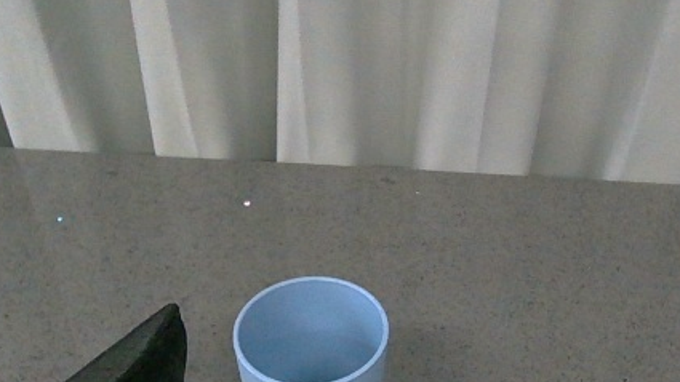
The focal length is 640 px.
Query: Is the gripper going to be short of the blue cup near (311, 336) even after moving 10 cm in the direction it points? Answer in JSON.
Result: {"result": true}
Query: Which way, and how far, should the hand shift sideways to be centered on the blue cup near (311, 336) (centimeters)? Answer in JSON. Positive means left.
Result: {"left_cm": 5}
